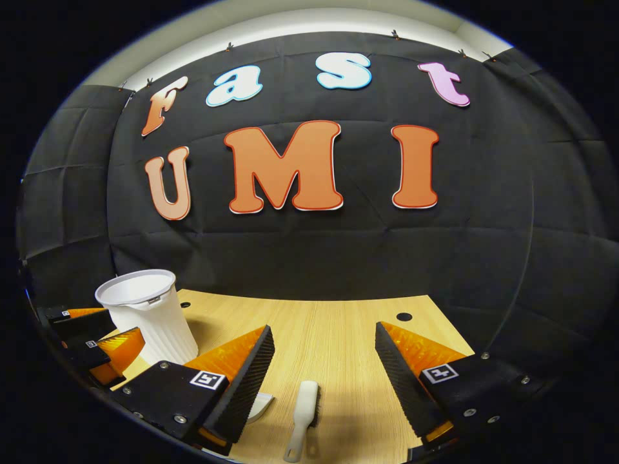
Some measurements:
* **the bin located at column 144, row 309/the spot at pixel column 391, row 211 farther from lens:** the spot at pixel column 391, row 211
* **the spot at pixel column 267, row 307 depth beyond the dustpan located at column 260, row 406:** 43 cm
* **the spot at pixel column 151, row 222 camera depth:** 70 cm
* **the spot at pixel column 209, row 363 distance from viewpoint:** 8 cm
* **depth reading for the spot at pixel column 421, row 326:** 48 cm
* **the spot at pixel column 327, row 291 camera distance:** 69 cm
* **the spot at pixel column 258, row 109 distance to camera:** 56 cm
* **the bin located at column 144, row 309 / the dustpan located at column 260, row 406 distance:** 29 cm
